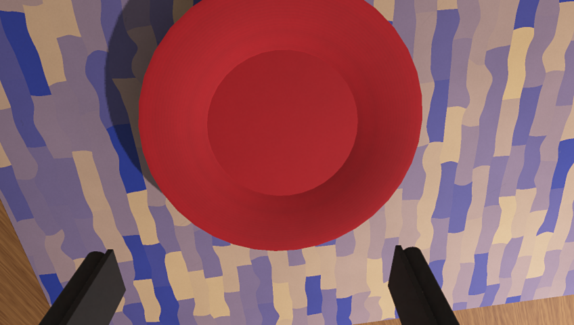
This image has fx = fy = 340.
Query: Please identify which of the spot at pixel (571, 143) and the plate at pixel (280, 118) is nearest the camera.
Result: the plate at pixel (280, 118)
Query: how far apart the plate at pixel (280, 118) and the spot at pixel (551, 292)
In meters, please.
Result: Somewhere around 0.297 m.
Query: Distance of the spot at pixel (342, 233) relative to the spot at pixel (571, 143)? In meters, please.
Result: It comes to 0.182 m.
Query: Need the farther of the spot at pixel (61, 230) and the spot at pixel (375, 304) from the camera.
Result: the spot at pixel (375, 304)
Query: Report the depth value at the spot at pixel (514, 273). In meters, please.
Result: 0.293 m or so.
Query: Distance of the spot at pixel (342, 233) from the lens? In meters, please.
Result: 0.239 m or so.
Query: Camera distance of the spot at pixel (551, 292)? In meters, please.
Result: Around 0.306 m.
